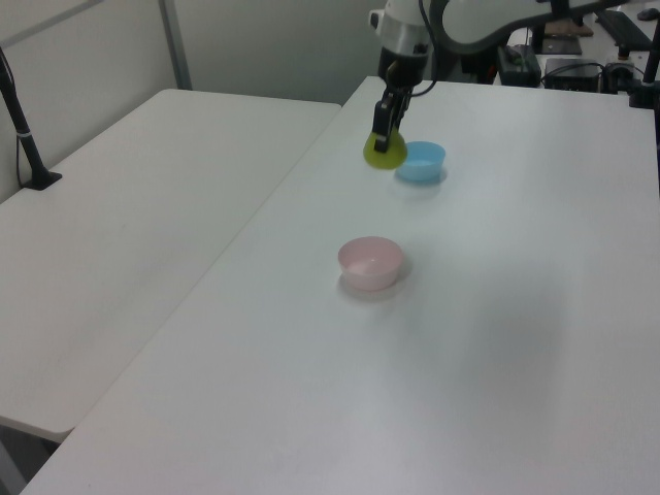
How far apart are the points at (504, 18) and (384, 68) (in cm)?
23.2
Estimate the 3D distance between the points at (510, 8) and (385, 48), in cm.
24.3
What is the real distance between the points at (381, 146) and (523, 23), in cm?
32.6
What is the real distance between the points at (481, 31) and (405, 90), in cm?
23.9
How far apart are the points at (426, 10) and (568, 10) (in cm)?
20.7
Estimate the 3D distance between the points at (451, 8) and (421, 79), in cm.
20.0
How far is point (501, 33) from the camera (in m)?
0.819
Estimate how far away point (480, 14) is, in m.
0.800
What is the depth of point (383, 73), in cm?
99.4
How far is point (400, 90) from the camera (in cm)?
101.1
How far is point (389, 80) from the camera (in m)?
0.992
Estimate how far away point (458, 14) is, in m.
0.806
